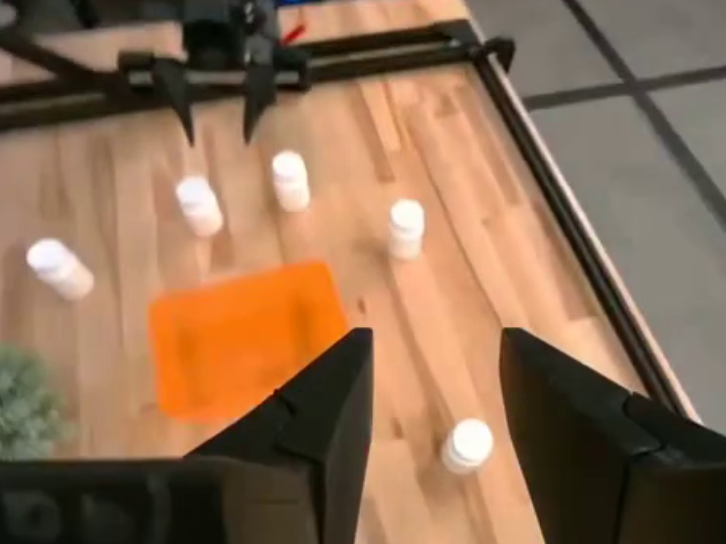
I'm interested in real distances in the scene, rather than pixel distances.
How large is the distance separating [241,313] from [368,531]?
26.6cm

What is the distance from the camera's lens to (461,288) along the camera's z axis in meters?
0.621

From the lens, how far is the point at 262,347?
58.2 cm

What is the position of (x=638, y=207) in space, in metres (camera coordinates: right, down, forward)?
(0.917, -0.214, 1.676)

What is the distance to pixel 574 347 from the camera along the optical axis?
1.921ft

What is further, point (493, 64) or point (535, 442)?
point (493, 64)

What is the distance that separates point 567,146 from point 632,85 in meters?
0.459

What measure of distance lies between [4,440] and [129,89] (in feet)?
1.605

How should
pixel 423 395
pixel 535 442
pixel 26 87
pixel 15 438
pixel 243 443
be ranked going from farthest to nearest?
pixel 26 87, pixel 423 395, pixel 15 438, pixel 535 442, pixel 243 443

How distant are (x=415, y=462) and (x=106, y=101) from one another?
2.047 ft

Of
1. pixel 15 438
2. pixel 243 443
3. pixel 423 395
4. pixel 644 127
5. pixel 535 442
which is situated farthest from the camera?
pixel 644 127

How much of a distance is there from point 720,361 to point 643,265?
0.347 m

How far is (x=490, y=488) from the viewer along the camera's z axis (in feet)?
1.682

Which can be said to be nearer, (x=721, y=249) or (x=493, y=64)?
(x=493, y=64)

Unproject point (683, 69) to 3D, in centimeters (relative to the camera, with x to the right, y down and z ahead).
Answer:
(129.3, -81.6, 200.7)

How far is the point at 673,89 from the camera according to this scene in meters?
1.951

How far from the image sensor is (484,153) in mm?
728

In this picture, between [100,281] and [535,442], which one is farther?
[100,281]

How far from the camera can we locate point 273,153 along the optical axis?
0.718 m

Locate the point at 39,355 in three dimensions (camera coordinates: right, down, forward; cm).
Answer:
(-34.2, 8.9, 57.5)

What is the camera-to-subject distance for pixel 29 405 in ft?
1.465

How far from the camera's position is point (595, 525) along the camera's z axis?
6.8 centimetres

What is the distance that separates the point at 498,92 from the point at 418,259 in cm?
31.9
